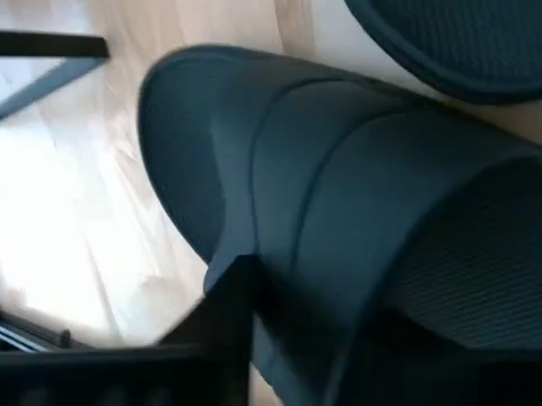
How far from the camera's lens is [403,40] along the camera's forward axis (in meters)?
0.086

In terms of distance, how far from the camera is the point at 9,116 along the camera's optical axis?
0.900ft

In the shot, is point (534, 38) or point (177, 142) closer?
point (534, 38)

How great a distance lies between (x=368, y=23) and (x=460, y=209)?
51 mm

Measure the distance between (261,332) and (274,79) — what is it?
0.069m

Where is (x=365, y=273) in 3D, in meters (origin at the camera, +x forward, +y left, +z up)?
(0.071, -0.018, -0.014)

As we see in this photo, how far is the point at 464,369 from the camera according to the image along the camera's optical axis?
0.039 meters

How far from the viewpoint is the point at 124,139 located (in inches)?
7.96

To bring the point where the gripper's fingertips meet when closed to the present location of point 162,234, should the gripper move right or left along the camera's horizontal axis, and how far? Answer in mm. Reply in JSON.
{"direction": "left", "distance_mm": 66}

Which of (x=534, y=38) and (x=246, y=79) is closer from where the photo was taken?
(x=534, y=38)

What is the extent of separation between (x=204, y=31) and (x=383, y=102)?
0.095m

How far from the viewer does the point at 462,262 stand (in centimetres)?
10.0

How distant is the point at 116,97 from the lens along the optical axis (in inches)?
7.68

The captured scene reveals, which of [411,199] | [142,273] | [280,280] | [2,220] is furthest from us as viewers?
[2,220]

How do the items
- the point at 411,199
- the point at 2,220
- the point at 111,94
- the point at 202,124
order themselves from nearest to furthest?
the point at 411,199
the point at 202,124
the point at 111,94
the point at 2,220

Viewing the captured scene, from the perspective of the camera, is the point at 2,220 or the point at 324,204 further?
the point at 2,220

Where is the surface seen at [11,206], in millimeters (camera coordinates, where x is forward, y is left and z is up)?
(323, 243, -4)

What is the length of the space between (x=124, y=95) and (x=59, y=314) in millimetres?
253

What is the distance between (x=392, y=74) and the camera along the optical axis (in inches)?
4.57

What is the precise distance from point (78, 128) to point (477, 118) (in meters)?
0.219

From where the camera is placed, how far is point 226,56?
0.119m

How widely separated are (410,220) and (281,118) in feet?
0.132

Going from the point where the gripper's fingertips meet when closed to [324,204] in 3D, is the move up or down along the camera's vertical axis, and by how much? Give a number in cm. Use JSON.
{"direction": "up", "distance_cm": 2.0}

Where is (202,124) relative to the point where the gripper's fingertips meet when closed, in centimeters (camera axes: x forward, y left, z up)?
(1.9, 2.7, 4.8)

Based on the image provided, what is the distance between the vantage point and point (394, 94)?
0.099 metres

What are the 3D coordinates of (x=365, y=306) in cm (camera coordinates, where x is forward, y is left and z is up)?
(7.2, -1.8, -2.0)

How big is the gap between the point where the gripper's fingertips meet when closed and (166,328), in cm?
15.9
